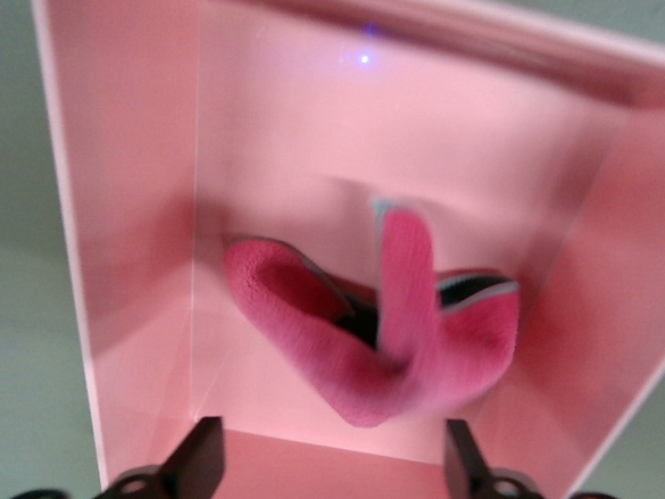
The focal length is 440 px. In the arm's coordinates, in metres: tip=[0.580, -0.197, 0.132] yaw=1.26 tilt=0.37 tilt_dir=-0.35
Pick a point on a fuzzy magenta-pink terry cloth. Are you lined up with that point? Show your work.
Fuzzy magenta-pink terry cloth: at (427, 347)
Spot straight below the gripper: (350, 273)
Error right in the image ≈ 0.044 m
Error up in the image ≈ -0.015 m
Image right, in the arm's axes = (cos(yaw), sin(yaw)) = (cos(1.26), sin(1.26)) = (0.306, 0.952)
Image up, in the arm's axes = (-sin(yaw), cos(yaw)) = (-0.952, 0.306)
Move = error right × image right + error up × image up = 0.044 × (0.306, 0.952) + (-0.015) × (-0.952, 0.306) = (0.028, 0.037) m
New position = tip + move = (0.580, -0.197) + (0.028, 0.037) = (0.608, -0.160) m
Length of the move = √(0.028² + 0.037²) = 0.046 m
Lined up (within 0.02 m)? 0.046 ≥ 0.02, so no
